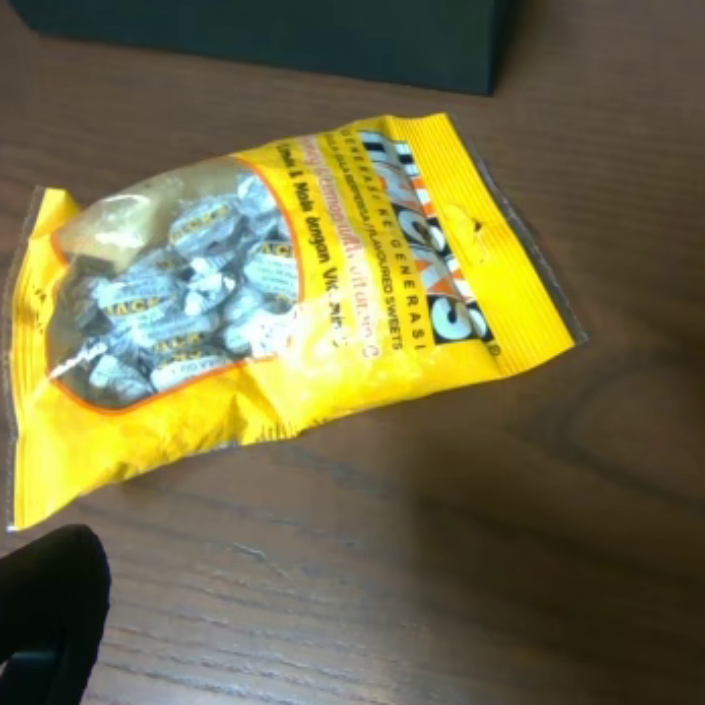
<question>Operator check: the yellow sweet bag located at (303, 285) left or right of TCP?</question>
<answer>left</answer>
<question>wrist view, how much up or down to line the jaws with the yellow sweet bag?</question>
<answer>0.6 centimetres up</answer>
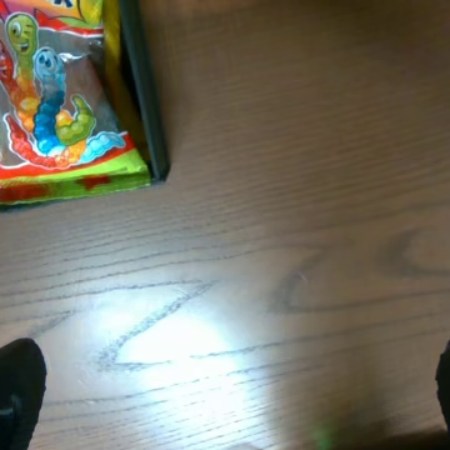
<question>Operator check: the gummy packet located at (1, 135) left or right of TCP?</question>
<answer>left</answer>
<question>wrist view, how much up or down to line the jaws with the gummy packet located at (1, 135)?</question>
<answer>3.0 centimetres up</answer>
